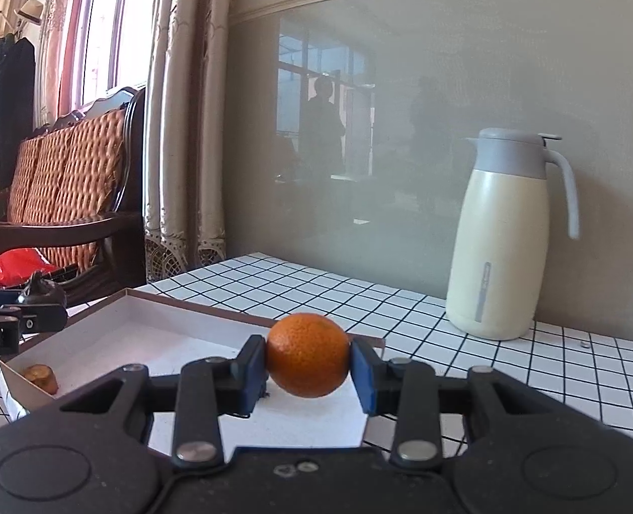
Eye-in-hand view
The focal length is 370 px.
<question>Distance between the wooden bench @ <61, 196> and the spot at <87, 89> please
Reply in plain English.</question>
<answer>Just about 39 inches.</answer>
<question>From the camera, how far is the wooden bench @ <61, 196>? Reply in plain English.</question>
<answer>That's 43 inches.</answer>
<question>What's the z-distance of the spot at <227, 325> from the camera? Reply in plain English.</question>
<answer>16 inches or so.</answer>
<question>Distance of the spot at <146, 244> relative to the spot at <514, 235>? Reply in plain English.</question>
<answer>~30 inches</answer>
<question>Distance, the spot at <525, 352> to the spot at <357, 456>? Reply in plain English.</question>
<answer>18 inches</answer>
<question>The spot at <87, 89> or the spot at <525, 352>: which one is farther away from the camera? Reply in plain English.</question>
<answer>The spot at <87, 89> is the more distant one.</answer>
